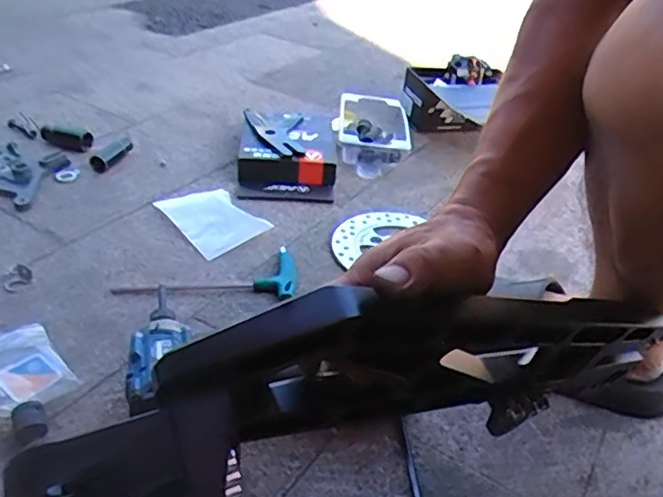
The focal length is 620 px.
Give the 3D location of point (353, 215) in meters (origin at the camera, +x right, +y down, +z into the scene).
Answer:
(0.030, -0.044, 0.831)

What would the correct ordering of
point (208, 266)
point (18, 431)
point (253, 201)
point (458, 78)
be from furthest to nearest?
point (458, 78), point (253, 201), point (208, 266), point (18, 431)

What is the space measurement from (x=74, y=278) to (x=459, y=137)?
66.4cm

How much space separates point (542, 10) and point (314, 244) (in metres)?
0.436

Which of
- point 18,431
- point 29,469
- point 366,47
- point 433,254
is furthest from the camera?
point 366,47

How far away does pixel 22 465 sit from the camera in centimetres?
25.7

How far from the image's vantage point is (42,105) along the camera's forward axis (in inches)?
38.22

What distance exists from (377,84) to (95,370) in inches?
36.67

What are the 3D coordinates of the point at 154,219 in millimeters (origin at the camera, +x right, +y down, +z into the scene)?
(-222, -37, 780)

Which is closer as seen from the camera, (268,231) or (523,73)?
(523,73)

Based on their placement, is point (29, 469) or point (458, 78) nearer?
point (29, 469)

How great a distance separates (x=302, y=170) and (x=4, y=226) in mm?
382

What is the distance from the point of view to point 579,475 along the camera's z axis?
1.738ft

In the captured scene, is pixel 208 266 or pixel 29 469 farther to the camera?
pixel 208 266

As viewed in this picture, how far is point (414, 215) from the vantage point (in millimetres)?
852

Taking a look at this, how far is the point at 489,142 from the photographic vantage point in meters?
0.383

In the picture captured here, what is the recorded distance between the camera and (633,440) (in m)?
0.567

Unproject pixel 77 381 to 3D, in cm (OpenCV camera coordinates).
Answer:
(-22.3, 11.7, 54.6)

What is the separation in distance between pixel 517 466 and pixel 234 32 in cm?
129.7

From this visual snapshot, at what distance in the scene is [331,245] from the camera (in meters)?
0.771

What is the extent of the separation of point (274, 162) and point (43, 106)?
0.390 metres

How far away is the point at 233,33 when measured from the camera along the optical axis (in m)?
1.529

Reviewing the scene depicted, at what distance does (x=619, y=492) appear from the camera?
0.521m
